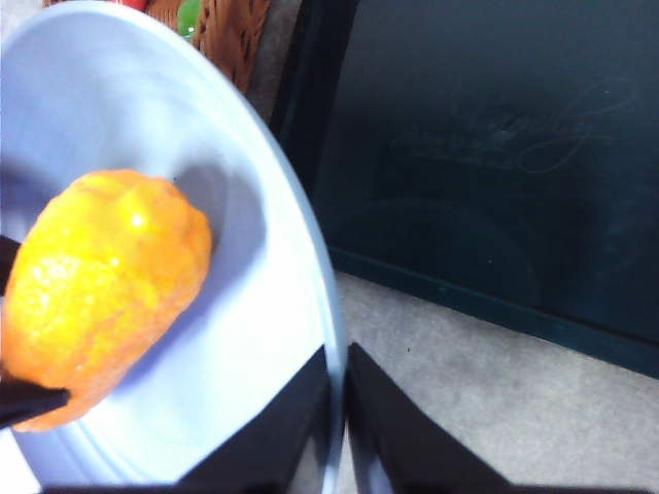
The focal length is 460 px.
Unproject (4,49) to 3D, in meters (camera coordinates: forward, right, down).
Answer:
(0.152, -0.110, -0.065)

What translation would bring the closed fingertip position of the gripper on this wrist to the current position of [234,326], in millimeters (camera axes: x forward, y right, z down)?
(32, -36, -2)

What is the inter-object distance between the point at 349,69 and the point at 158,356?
7.01 inches

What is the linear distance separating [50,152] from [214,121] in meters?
0.083

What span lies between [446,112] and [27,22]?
16.8 cm

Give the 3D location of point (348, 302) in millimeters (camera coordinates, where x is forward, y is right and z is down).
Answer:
(241, 6, 29)

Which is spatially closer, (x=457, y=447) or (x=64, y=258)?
(x=457, y=447)

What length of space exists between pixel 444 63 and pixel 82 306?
0.188 m

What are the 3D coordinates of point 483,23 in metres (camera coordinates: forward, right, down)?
(0.217, 0.068, -0.104)

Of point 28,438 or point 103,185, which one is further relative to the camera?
point 28,438

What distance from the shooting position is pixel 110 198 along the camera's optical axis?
137 millimetres

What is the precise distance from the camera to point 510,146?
0.203 m

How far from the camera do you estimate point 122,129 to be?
0.539ft

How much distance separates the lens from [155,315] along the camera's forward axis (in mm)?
142

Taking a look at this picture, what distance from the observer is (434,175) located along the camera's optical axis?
222 mm

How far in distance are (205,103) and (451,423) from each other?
0.164 metres

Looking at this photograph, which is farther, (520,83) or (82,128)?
(520,83)

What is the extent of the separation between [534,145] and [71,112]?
18.2 cm

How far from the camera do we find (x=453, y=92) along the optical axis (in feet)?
0.726

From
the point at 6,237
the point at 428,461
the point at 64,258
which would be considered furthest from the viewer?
the point at 6,237

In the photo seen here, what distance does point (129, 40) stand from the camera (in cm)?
13.4

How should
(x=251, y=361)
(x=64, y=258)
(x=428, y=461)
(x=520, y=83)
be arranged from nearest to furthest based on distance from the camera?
(x=428, y=461) → (x=64, y=258) → (x=251, y=361) → (x=520, y=83)

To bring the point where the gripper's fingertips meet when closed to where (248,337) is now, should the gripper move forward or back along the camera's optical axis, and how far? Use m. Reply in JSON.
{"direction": "forward", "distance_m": 0.029}

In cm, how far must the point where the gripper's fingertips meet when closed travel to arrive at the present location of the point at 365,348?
11.3

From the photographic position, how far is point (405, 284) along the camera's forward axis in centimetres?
22.2

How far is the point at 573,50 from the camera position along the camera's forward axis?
0.636 ft

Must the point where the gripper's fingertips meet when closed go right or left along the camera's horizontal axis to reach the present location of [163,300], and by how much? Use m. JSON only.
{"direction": "left", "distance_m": 0.053}
